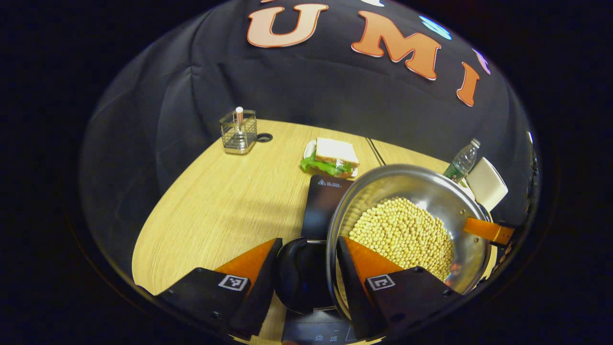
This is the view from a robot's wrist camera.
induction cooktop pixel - <325, 201>
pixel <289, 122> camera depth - 0.58 m
